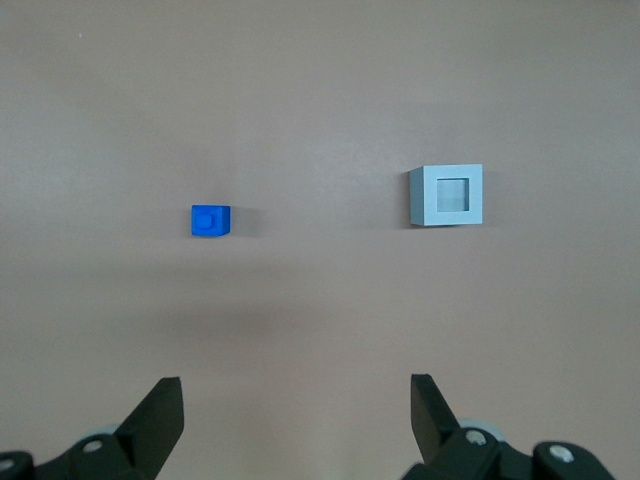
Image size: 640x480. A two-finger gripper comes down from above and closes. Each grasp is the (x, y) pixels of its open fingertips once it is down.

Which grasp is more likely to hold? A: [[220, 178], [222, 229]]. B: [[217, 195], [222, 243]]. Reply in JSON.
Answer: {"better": "B", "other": "finger_hits_object"}

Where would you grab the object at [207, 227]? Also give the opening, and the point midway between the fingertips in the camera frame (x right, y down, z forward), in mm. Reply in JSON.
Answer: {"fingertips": [[189, 219], [232, 219]], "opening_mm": 67, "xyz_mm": [-178, -33, 606]}

